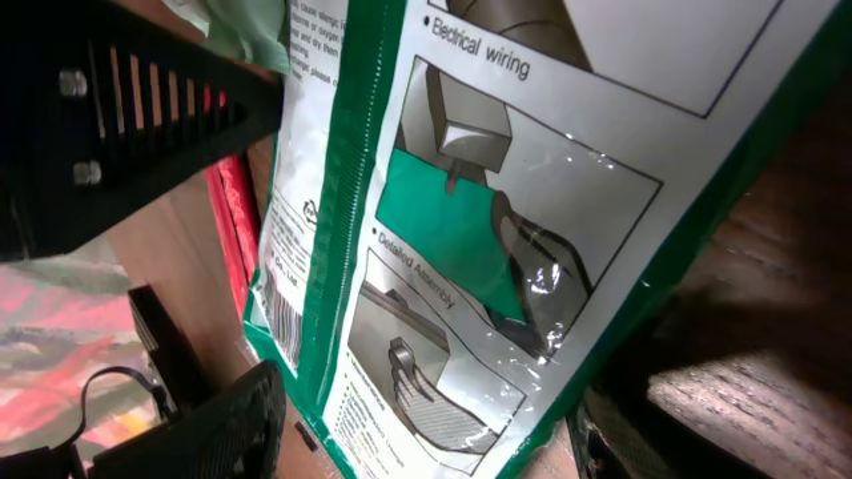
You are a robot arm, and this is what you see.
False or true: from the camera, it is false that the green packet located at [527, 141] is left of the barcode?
true
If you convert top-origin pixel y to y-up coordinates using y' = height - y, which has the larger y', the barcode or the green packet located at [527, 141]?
the green packet
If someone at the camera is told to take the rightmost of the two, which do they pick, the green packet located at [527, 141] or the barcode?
the green packet
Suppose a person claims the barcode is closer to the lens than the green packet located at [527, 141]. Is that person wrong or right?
wrong
